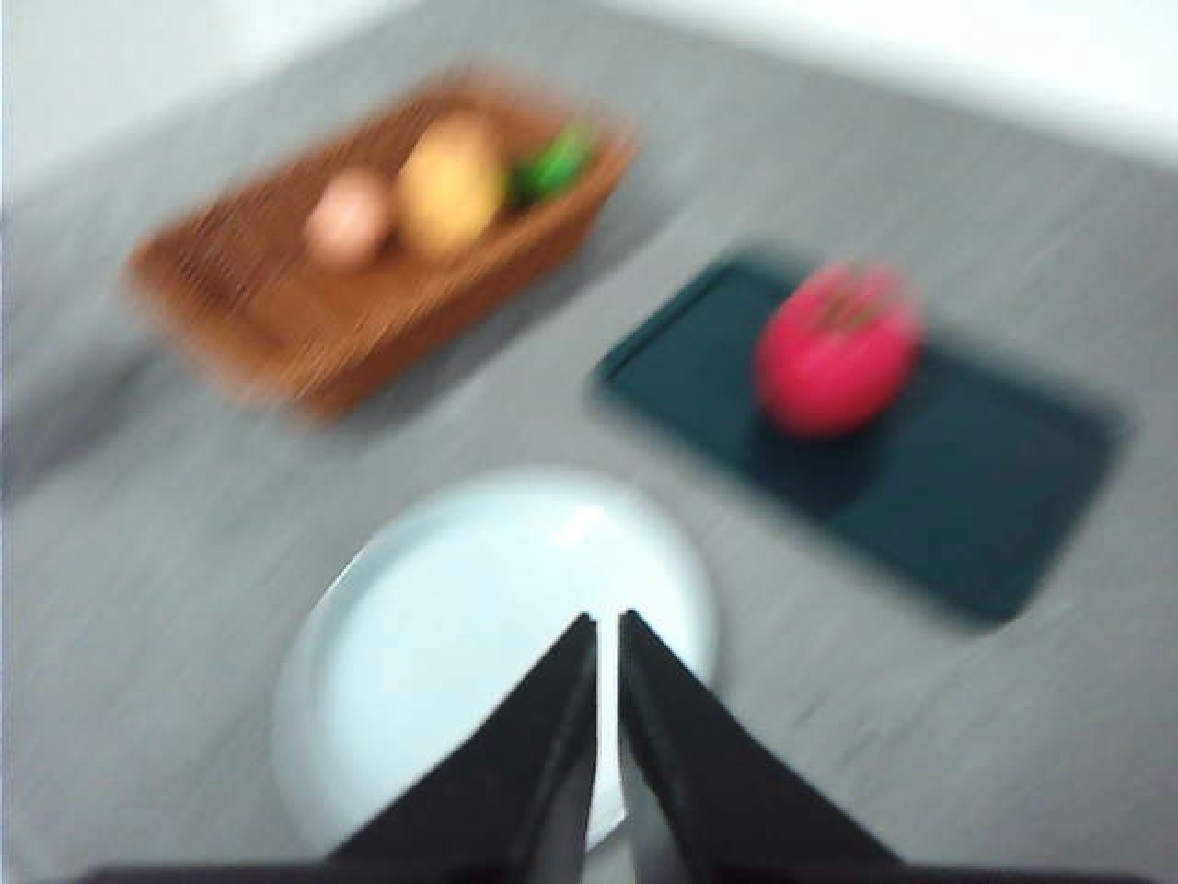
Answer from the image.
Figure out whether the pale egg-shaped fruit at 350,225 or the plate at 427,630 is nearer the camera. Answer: The plate.
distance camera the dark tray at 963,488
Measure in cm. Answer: 43.3 centimetres.
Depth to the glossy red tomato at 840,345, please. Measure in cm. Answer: 41.9 centimetres.
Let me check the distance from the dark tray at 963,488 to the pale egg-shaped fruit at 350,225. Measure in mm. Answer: 417 millimetres.
